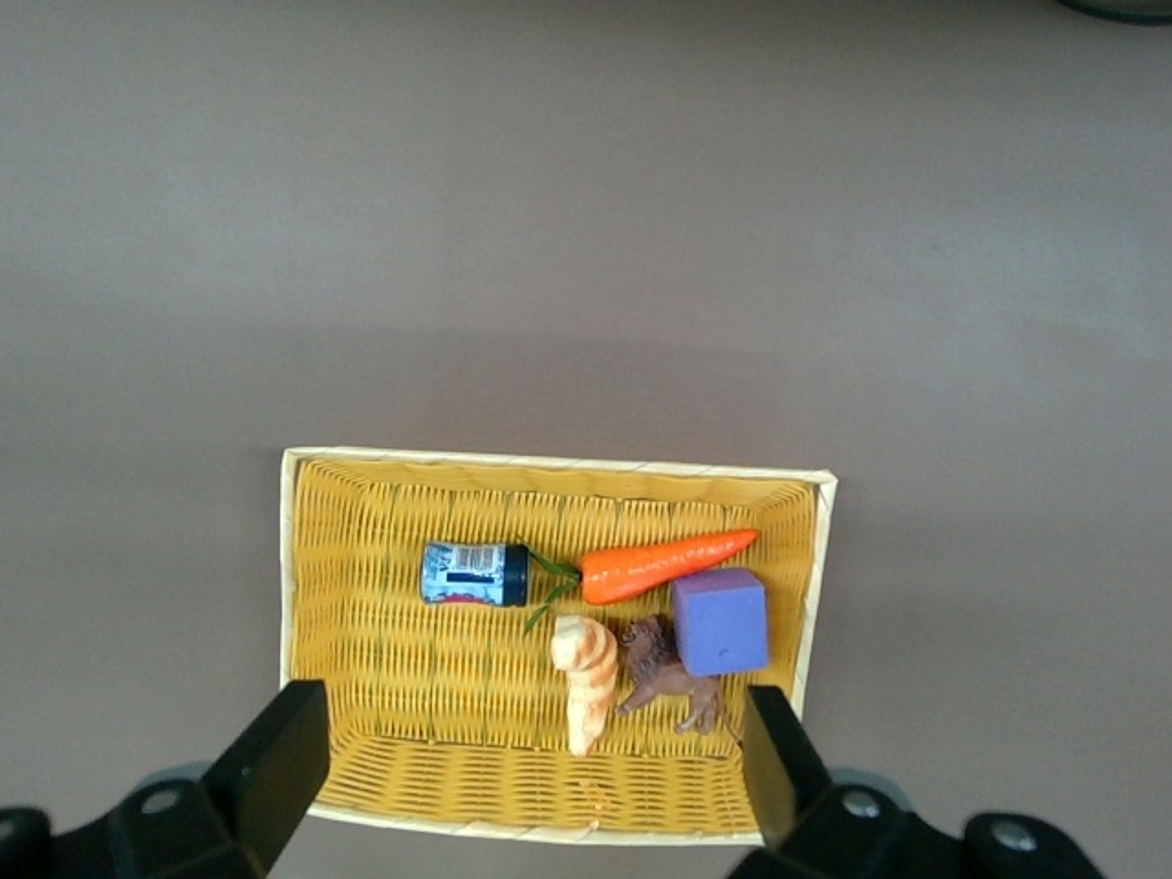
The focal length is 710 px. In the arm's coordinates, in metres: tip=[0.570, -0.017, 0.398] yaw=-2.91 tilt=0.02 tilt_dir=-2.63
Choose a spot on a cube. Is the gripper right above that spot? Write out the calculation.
Cube: pixel (722, 640)
Where the gripper would land: (562, 473)
Offset right in the image ≈ 0.114 m
Offset up in the image ≈ -0.125 m
Image right, in the arm's axes = (cos(yaw), sin(yaw)) = (cos(-2.91), sin(-2.91)) = (-0.973, -0.230)
Image up, in the arm's axes = (-sin(yaw), cos(yaw)) = (0.230, -0.973)
Move = offset right · image right + offset up · image up = 0.114 · (-0.973, -0.230) + (-0.125) · (0.230, -0.973) = (-0.140, 0.095) m
Goal = tip + move = (0.570, -0.017) + (-0.140, 0.095) = (0.430, 0.078) m
Distance to move = √((-0.140)² + 0.095²) = 0.169 m
Lined up (within 0.02 m)? 0.169 ≥ 0.02, so no
